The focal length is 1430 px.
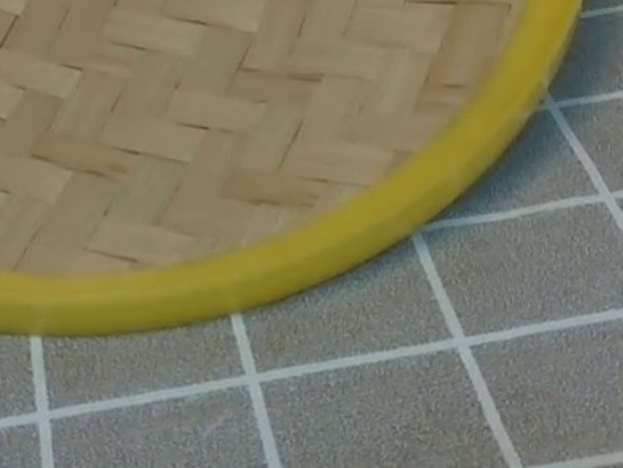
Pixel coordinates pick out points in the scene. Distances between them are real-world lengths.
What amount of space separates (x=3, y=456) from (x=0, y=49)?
136mm

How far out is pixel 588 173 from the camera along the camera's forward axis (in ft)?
1.216

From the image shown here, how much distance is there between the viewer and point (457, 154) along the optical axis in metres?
0.352

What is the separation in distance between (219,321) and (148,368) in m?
0.022

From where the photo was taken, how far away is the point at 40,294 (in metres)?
0.331

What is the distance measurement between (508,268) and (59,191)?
11.3 centimetres

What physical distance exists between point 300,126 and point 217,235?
0.042 meters

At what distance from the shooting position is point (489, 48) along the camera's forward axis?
0.376 m

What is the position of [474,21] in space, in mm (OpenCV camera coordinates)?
(42, -55, 383)

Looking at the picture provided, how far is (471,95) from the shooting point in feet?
1.204

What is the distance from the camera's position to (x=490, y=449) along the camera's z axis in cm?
30.5

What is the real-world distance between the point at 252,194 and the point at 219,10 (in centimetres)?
7.3

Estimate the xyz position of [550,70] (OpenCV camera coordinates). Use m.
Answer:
(0.059, -0.040, 0.365)

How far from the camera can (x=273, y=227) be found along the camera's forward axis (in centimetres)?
34.7

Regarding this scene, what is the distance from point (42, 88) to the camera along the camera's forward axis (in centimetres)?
38.7

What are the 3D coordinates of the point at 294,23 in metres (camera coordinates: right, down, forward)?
(-0.005, -0.058, 0.397)

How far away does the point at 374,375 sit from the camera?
1.053 ft

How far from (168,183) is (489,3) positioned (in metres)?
0.097
